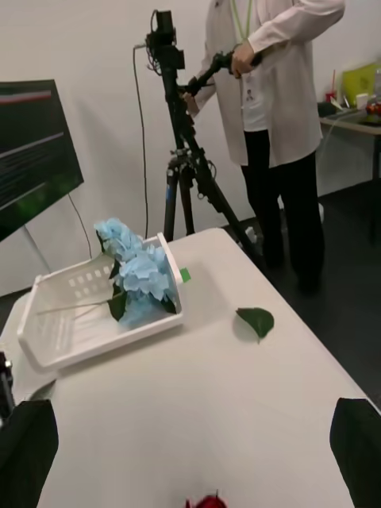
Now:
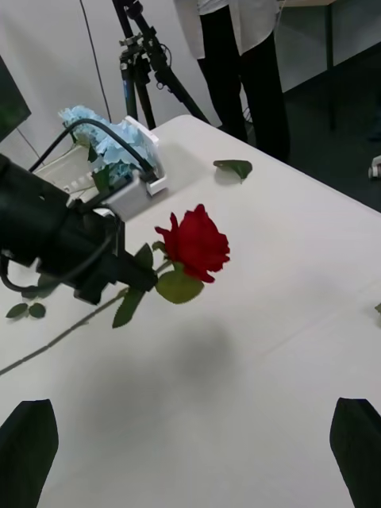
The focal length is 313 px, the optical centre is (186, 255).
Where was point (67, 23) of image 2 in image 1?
[133, 113]
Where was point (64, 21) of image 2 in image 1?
[131, 111]
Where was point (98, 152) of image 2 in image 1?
[121, 273]
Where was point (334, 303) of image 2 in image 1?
out of view
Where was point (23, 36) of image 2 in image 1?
[92, 119]
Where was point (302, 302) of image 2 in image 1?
out of view
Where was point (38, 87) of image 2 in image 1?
[95, 160]
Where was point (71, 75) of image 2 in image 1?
[126, 154]
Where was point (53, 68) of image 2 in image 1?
[112, 147]
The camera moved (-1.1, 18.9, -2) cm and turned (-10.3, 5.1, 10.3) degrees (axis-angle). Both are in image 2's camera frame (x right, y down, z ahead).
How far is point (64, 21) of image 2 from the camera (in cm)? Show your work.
Same point in image 1: (131, 111)
Lens distortion: too large to triangulate
Estimated depth ≈ 187.7 cm
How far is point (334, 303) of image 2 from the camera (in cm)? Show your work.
Same point in image 1: out of view, so can't triangulate
Estimated depth ≈ 40.7 cm
